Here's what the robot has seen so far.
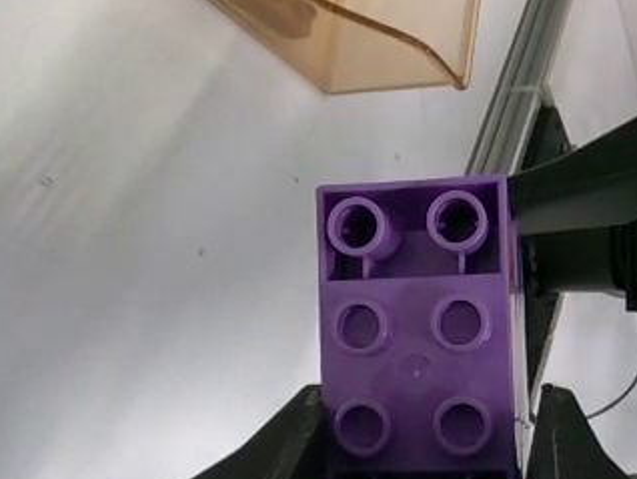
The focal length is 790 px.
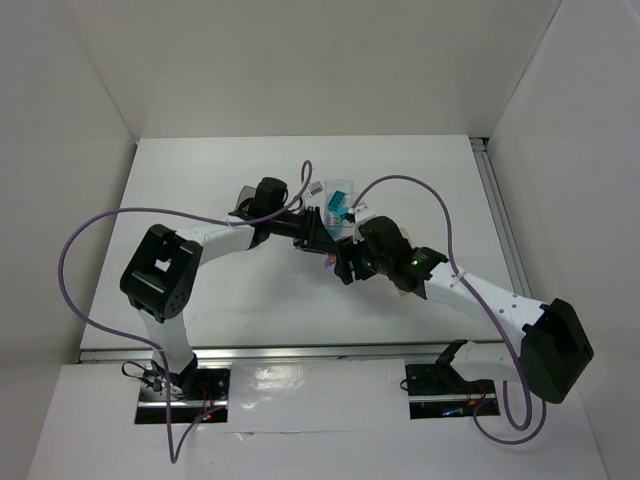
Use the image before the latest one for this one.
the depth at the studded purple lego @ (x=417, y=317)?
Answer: Maybe 0.127 m.
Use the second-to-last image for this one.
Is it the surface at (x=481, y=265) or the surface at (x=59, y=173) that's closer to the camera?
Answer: Should be the surface at (x=481, y=265).
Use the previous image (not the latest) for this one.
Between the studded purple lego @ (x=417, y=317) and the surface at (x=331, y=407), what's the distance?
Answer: roughly 0.021 m
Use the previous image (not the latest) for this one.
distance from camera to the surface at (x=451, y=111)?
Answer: Roughly 0.440 m from the viewpoint.
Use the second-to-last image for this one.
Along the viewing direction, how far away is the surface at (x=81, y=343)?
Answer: Estimated at 0.242 m.
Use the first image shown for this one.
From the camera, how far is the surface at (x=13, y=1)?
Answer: 0.231 m, roughly.
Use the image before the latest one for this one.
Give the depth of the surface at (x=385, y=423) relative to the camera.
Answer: I'd say 0.123 m.
